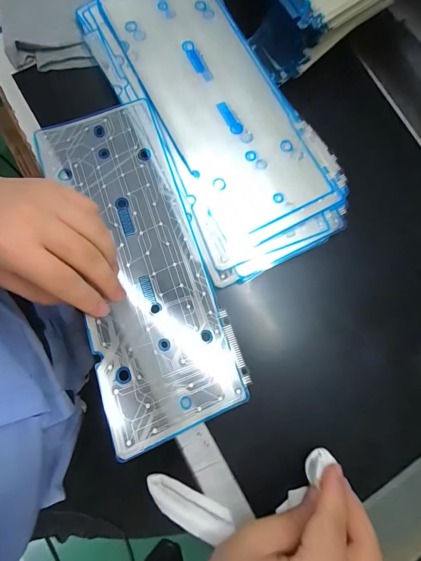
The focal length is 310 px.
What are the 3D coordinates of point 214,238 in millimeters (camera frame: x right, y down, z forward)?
(2, -38, 269)

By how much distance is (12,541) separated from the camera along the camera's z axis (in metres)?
0.33

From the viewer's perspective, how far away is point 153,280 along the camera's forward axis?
0.27 meters

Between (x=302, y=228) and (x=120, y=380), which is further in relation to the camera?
(x=302, y=228)

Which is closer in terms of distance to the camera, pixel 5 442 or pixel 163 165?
pixel 163 165

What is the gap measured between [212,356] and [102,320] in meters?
0.09

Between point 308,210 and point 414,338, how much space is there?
0.757ft

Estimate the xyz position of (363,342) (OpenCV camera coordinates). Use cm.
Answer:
(19.7, 7.7, 42.9)

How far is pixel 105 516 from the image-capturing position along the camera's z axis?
0.44 metres

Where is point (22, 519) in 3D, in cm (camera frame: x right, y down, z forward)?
(-20.2, 25.3, 34.5)

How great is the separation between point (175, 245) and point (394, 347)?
30.5 cm

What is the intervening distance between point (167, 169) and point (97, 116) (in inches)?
3.37

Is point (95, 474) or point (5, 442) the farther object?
point (95, 474)

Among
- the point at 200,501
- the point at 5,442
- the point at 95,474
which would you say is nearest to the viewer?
the point at 200,501

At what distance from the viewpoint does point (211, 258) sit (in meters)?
0.27

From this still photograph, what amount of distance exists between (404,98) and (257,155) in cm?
18.3

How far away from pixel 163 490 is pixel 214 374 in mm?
96

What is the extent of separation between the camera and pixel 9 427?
0.30 meters

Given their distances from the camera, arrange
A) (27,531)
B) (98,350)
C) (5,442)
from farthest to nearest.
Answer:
(27,531) > (5,442) > (98,350)

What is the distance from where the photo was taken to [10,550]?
0.33 m

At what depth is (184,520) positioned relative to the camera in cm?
24.6

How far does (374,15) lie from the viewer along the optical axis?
0.27m

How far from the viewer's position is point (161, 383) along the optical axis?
0.24m
